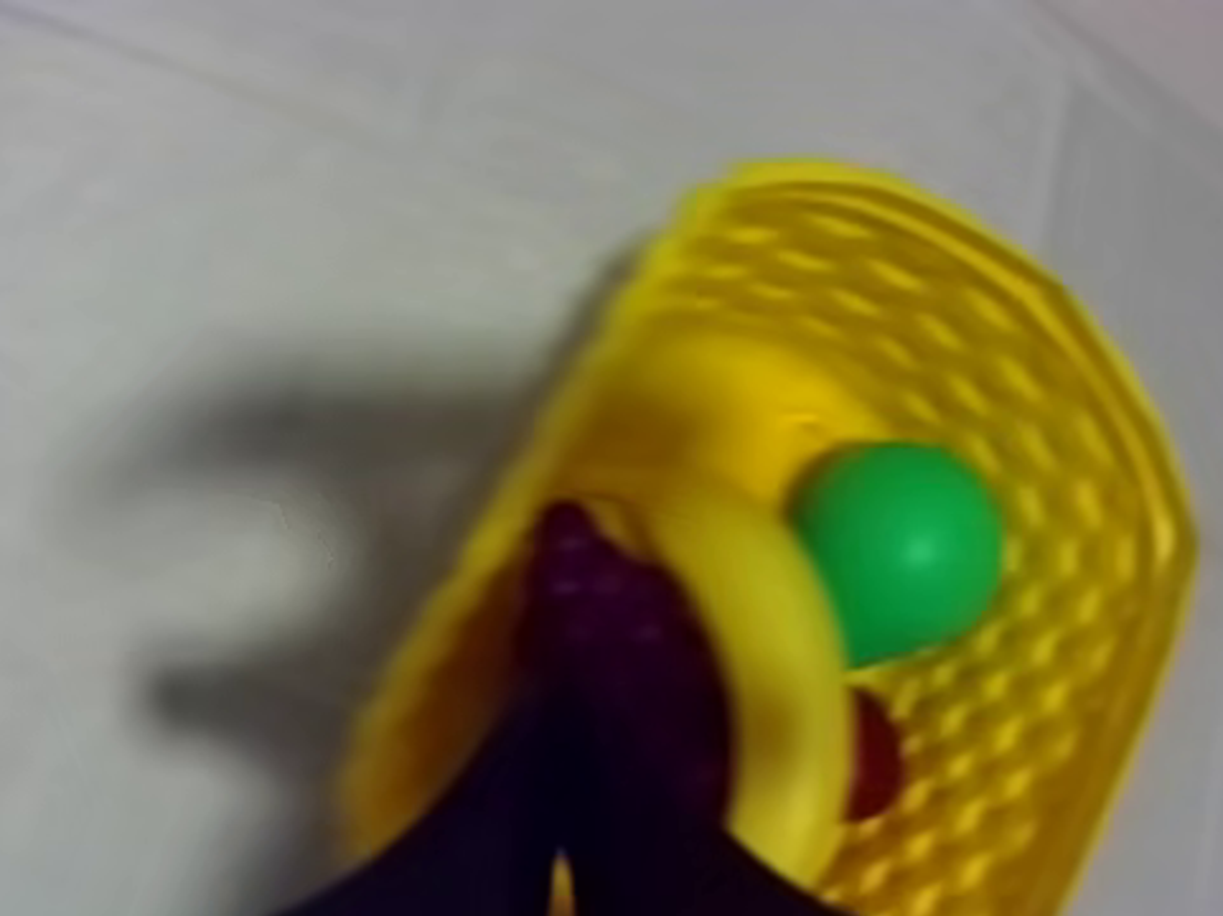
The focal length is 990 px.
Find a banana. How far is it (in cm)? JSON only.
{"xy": [769, 650], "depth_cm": 23.9}
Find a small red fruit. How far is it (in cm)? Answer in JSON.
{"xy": [878, 756], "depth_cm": 26.9}
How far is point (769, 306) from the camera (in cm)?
28.2
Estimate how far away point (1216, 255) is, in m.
0.383
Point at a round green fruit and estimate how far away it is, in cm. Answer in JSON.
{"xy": [898, 543], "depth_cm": 25.7}
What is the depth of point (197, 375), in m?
0.265
